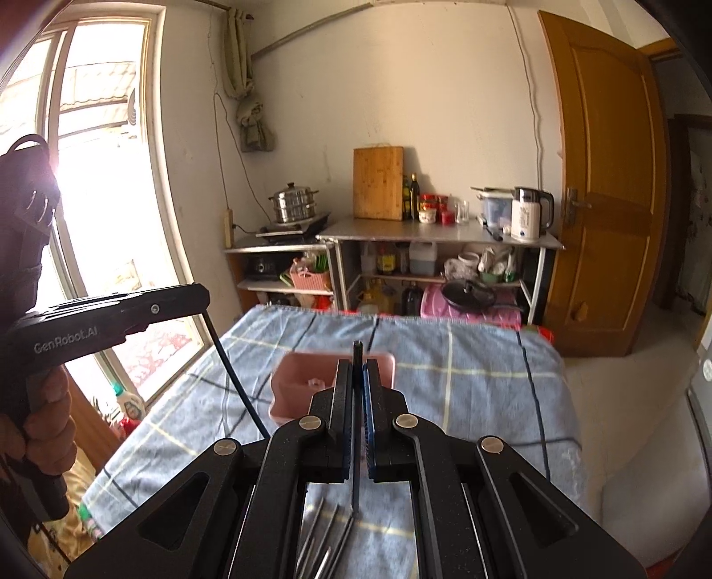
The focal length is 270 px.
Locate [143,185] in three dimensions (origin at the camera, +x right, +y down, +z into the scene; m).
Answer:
(-1.194, -0.641, 1.107)

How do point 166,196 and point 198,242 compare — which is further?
point 198,242

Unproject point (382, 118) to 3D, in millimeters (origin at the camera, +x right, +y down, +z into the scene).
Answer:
(170, -1068, 1359)

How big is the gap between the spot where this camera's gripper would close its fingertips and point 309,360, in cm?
24.1

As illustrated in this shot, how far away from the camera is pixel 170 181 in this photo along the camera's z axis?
3.625 ft

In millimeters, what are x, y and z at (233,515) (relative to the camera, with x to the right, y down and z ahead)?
(-32, 57, 50)

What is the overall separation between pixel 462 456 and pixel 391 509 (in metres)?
0.29

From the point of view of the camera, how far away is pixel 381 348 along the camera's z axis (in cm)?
55.9

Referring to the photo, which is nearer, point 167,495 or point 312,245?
point 167,495

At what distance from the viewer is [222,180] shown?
1420 millimetres

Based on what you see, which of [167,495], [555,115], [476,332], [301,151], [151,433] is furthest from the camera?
[301,151]

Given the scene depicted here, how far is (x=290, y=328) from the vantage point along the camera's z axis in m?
0.66

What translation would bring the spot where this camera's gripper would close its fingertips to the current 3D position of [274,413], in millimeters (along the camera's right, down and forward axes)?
(-100, 104, 181)

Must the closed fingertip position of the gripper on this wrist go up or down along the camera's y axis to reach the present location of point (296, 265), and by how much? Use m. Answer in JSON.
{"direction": "up", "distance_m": 0.226}

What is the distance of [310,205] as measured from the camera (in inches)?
58.91

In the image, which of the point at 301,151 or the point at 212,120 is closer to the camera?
the point at 212,120

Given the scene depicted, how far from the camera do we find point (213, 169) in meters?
1.34

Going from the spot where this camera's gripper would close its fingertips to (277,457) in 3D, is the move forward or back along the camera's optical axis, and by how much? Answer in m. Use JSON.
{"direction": "back", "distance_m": 0.066}

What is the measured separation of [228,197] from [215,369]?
4.346ft

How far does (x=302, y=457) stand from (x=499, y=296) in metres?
1.53

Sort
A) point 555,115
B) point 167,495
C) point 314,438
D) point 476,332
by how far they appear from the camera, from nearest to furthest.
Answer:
point 167,495 → point 314,438 → point 476,332 → point 555,115

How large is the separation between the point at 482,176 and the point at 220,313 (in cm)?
178.4

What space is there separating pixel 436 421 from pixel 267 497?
387 millimetres

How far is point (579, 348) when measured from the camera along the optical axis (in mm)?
1228

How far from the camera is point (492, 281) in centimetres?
140.6

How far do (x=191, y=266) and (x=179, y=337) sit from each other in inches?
36.14

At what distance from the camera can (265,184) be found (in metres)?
1.77
